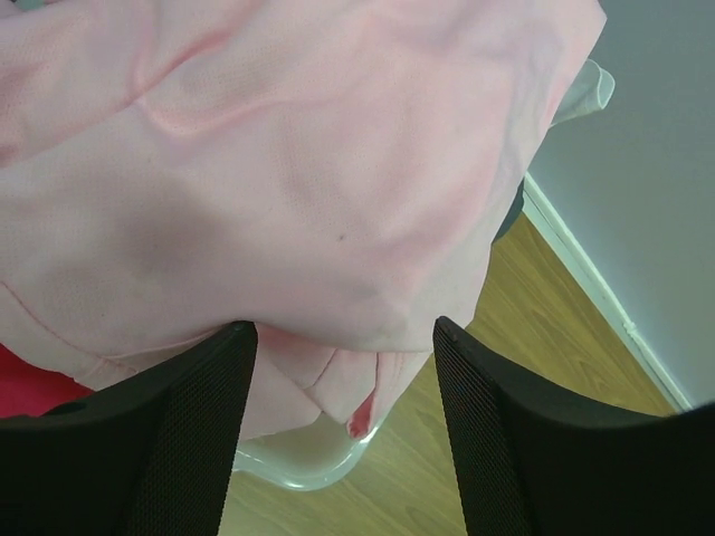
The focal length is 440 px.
The pink cloth seen at <298, 168> right of the gripper? (Y/N)
Answer: N
From the fingertips, how far forward (along the gripper axis) is the pink cloth seen at <298, 168>? No need to be exact.
Answer: approx. 48 millimeters
